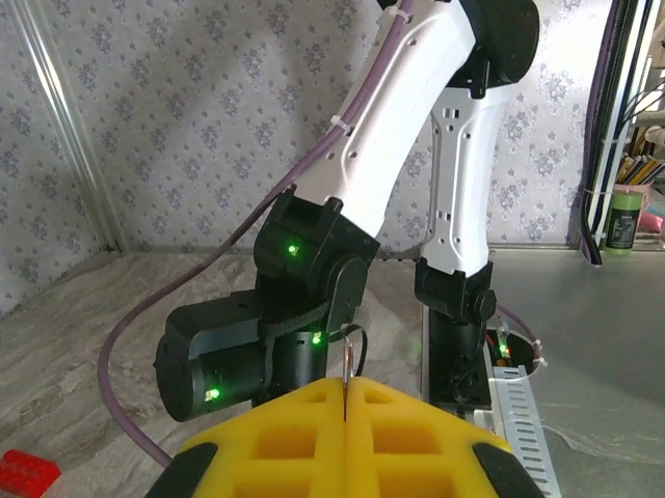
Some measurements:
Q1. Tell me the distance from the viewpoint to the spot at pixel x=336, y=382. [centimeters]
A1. 8.7 cm

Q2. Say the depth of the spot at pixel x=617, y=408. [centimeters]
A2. 45.0 cm

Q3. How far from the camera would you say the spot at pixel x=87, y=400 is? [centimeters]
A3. 52.0 cm

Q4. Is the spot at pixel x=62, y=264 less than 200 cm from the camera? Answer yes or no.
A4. yes

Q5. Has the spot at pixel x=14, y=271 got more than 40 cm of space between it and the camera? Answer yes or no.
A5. yes

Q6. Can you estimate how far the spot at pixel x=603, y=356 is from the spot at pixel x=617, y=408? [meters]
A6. 0.085 m

